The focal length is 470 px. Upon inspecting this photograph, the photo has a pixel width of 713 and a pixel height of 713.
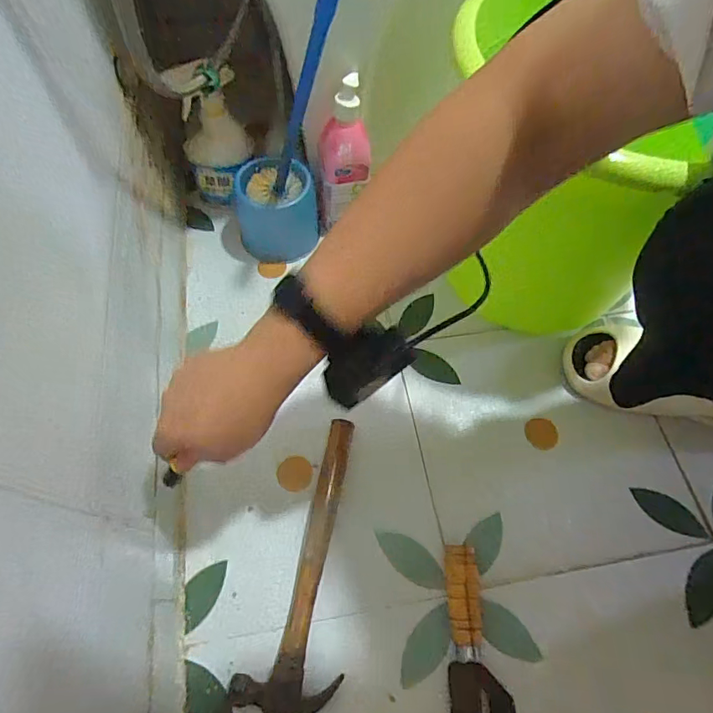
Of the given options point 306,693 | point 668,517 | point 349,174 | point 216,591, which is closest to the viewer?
point 306,693

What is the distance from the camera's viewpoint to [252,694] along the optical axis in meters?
0.430

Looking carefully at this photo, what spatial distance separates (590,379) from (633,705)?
33.2cm

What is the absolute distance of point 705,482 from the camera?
0.550 meters

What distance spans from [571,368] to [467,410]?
0.144 m

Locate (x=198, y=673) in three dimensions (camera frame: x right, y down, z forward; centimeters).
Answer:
(-14.9, 29.9, 44.1)

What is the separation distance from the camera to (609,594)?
1.608ft

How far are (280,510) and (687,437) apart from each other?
1.633ft

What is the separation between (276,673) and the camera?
0.440 meters

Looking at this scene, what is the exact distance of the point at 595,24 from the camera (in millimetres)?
232

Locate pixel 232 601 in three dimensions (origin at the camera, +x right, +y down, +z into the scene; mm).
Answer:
(-126, 249, 474)

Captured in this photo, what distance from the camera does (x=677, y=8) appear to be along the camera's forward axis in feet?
0.592

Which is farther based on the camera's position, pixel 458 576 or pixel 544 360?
pixel 544 360

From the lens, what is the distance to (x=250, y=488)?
0.524 meters

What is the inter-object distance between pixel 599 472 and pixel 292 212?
501 mm

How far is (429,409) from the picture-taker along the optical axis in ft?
1.906

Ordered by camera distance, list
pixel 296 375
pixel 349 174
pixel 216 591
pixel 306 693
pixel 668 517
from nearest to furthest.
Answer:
pixel 296 375 → pixel 306 693 → pixel 216 591 → pixel 668 517 → pixel 349 174

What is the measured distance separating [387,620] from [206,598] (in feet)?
0.606

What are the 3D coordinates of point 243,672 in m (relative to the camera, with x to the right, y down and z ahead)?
(-0.107, 0.298, 0.440)

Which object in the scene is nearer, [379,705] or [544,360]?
[379,705]

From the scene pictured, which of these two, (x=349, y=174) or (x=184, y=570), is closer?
(x=184, y=570)

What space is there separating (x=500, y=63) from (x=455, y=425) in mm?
405

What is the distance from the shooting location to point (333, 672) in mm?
447
